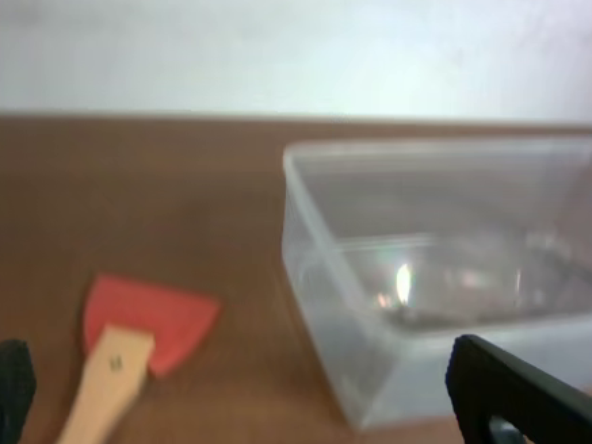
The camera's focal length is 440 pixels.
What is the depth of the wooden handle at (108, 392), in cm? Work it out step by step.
Physical size ≈ 3.3 cm
Edges: (80, 382), (132, 401)
Apparent size = sqrt((132 - 80)^2 + (401 - 382)^2) = 55 px
Depth = focal length * physical size / apparent size = 440 * 3.3 / 55 = 26.4 cm
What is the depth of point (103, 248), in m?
0.38
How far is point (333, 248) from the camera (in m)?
0.26
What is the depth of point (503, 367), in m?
0.08
